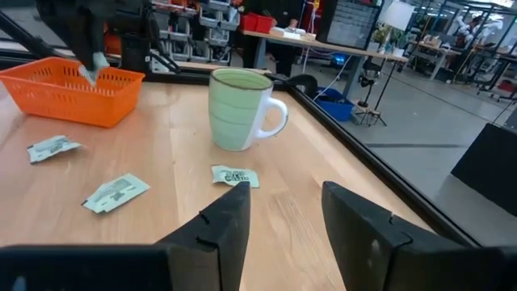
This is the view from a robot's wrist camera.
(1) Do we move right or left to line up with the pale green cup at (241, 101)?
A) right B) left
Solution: B)
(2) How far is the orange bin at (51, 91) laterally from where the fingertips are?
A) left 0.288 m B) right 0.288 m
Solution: A)
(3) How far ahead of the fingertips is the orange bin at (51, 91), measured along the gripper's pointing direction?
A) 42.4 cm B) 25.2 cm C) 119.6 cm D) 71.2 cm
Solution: B)
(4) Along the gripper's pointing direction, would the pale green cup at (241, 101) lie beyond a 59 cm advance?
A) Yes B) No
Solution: B)
